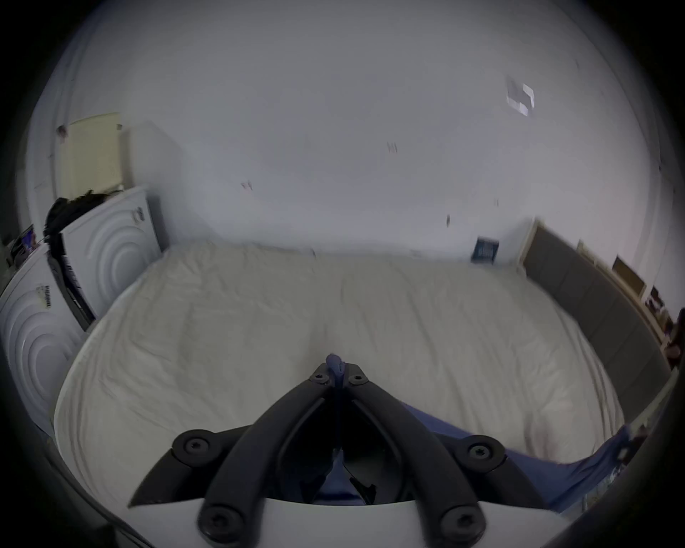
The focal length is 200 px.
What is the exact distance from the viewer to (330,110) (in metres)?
0.639

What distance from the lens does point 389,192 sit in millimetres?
829

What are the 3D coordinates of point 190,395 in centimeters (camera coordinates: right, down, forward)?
(-30.7, 24.4, 28.6)

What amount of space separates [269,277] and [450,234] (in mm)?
860

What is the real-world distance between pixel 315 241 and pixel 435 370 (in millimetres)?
751

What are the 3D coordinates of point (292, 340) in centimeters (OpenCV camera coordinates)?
(-11.8, 15.5, 45.5)

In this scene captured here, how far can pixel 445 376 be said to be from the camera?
15.71 inches

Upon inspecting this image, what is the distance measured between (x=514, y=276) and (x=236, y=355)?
49.59 inches

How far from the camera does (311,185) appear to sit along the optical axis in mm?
817

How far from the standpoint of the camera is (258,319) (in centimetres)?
49.6

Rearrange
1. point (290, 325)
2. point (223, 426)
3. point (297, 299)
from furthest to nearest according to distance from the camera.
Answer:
point (297, 299) > point (290, 325) > point (223, 426)

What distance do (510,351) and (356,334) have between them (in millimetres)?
479

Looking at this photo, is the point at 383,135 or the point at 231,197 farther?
the point at 231,197

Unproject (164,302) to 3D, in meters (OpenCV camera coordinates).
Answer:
(-0.557, 0.086, 0.471)

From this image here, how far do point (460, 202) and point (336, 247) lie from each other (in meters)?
0.647

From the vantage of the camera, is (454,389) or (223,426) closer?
(223,426)

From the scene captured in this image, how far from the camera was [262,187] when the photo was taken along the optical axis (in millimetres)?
814

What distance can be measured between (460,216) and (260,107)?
1042mm

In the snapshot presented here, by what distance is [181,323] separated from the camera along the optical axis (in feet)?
1.402

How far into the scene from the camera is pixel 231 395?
31.5 centimetres

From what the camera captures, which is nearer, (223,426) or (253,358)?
(223,426)

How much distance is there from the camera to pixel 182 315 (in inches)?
17.67

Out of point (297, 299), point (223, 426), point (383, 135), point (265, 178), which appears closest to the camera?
point (223, 426)
